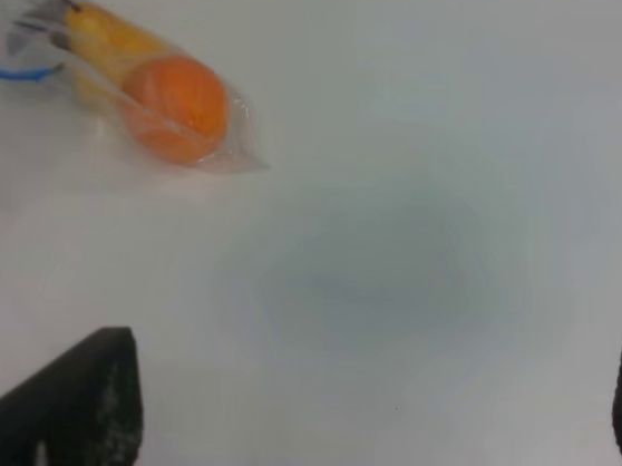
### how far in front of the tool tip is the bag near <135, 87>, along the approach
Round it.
38 centimeters

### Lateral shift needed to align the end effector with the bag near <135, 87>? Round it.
15 centimeters to the left

